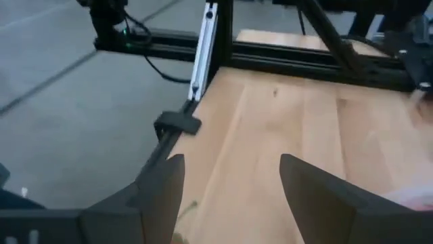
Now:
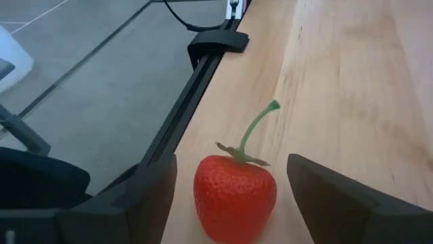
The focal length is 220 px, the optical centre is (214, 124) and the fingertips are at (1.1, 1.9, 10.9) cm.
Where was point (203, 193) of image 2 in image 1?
out of view
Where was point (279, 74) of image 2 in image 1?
[218, 156]
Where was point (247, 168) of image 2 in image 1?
out of view
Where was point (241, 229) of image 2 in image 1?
out of view
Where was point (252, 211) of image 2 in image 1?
out of view
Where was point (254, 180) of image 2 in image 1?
out of view
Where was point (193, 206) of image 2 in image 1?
out of view
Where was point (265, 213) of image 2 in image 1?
out of view
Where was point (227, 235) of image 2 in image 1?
out of view
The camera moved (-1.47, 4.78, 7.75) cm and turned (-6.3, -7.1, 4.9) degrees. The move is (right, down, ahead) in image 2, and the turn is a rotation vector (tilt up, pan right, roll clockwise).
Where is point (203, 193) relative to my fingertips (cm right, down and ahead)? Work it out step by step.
Match in image 1: out of view, so can't triangulate
Estimated depth ≈ 9.8 cm
Right of the camera = (x - centre x) * depth / focal length = (203 - 214) * 9.8 / 220 = -0.5 cm
Down from the camera = (y - centre y) * depth / focal length = (193 - 124) * 9.8 / 220 = 3.1 cm
From the fingertips = (right, down, depth) - fingertips = (-0.5, 3.1, 9.8) - (1.1, 1.9, 10.9) = (-1.6, 1.2, -1.1) cm
If I closed now, would that point be between the fingertips? yes
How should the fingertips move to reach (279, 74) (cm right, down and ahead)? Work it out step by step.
Match in image 1: (218, 156)
Lens distortion: small
Without the rotation = (218, 156) rotated by (6.3, 7.1, -4.9) degrees = (247, 130)
Shift in y = 130 - 74 = 56 px
Pixels from centre = 130 - 124 = 6 px
Depth = (focal length * move down - pixels from centre * move ahead) / shift = (220 * 4.78 - 6 * 7.75) / 56 = (1051.6 - 46.5) / 56 = 1005.1 / 56 = 17.9 cm
Right of the camera = (x - centre x) * depth / focal length = (279 - 214) * 17.9 / 220 = 5.3 cm
Down from the camera = (y - centre y) * depth / focal length = (74 - 124) * 17.9 / 220 = -4.1 cm
From the fingertips = (right, down, depth) - fingertips = (5.3, -4.1, 17.9) - (1.1, 1.9, 10.9) = (4.2, -6.0, 7.0) cm
If I closed now, would that point be between the fingertips? no
